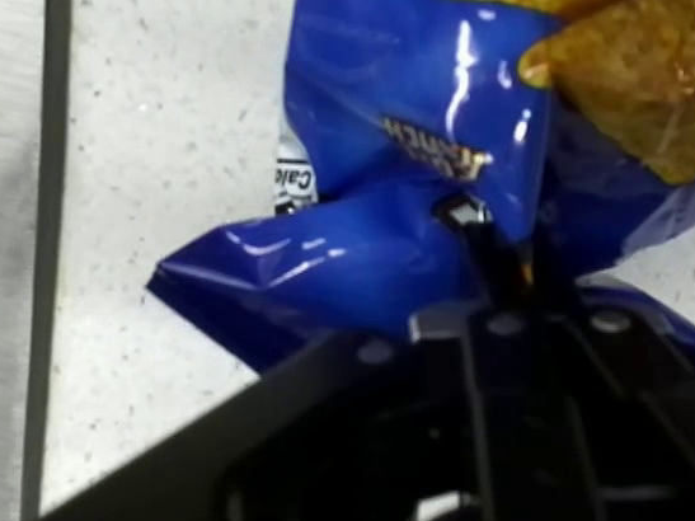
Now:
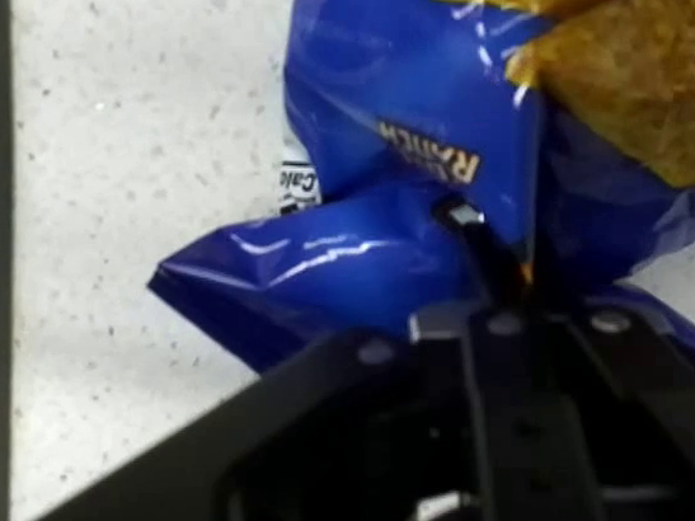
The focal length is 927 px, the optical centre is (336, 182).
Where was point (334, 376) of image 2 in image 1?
on the gripper
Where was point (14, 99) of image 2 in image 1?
[70, 99]
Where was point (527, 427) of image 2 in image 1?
on the gripper
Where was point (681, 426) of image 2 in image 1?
on the gripper
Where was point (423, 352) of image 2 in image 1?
on the gripper
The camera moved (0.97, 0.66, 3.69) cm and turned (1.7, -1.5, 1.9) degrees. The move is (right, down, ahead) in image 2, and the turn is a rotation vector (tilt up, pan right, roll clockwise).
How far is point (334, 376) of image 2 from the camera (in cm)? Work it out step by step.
In image 1: it moves with the camera, so can't triangulate
Estimated depth ~ 11.5 cm
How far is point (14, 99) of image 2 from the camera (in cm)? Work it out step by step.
In image 1: (70, 99)
Lens distortion: small
Without the rotation = (70, 99) rotated by (-1.7, 1.5, -1.9) degrees = (94, 136)
Parallax in x = 94 - 14 = 80 px
Pixels from centre = 94 - 336 = -242 px
Depth = (focal length * move right - pixels from centre * move ahead) / parallax = (927 * 0.97 - (-242) * 3.69) / 80 = (899.19 - (-892.98)) / 80 = 1792.17 / 80 = 22.4 cm
